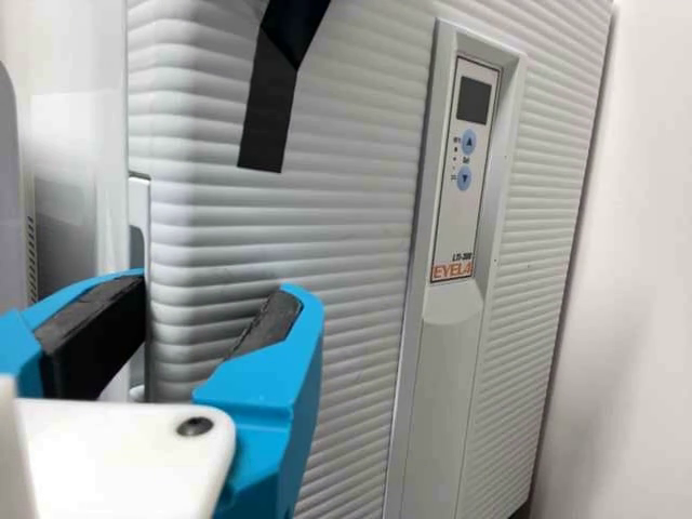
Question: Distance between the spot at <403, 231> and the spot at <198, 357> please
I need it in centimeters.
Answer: It's about 7.9 centimeters.

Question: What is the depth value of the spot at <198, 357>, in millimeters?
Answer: I'd estimate 121 millimeters.

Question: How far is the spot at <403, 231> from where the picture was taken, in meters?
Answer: I'd estimate 0.165 meters.

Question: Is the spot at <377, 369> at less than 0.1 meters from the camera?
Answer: No

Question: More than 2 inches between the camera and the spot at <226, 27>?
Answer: Yes

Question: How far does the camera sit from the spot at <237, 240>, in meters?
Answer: The spot at <237, 240> sits about 0.126 meters away.

